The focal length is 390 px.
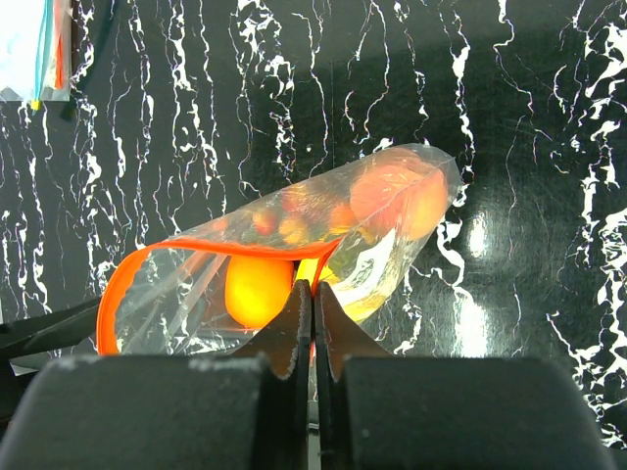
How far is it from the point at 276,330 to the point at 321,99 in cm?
35.7

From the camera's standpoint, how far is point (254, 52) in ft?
1.408

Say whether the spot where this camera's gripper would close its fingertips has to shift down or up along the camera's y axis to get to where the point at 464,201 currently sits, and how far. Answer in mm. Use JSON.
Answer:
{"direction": "up", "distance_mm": 56}

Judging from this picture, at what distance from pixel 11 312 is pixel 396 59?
0.702 metres

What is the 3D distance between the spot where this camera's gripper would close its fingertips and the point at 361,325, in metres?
0.282

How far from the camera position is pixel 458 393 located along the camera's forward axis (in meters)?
0.032

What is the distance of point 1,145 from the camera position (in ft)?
1.949

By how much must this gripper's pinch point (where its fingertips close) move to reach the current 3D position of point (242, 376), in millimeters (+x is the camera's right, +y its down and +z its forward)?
(-5, -7, -115)

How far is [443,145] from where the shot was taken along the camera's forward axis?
37.0 centimetres

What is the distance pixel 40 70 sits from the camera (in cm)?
50.9

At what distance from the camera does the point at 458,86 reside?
1.181ft

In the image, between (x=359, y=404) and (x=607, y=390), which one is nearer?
(x=359, y=404)

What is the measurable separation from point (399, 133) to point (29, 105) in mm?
547

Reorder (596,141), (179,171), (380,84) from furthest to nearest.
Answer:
(179,171)
(380,84)
(596,141)

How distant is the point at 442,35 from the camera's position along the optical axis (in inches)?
14.18

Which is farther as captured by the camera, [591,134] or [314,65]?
[314,65]

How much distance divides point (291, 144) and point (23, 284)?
0.513m

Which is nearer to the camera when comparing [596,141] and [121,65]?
[596,141]

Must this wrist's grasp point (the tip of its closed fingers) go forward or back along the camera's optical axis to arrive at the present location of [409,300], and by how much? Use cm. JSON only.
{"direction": "forward", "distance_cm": 24.7}

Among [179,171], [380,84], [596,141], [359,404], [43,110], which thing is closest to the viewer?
[359,404]

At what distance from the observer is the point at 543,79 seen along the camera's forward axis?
335 mm

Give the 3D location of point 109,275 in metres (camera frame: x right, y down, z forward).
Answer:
(-0.295, 0.052, 0.539)

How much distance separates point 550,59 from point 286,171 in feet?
0.887

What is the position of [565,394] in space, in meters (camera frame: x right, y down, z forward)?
(0.021, 0.013, 0.032)

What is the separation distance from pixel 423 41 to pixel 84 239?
1.682 feet

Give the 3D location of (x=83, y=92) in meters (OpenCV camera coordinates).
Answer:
(-0.323, -0.203, 0.524)

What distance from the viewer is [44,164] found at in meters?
0.564
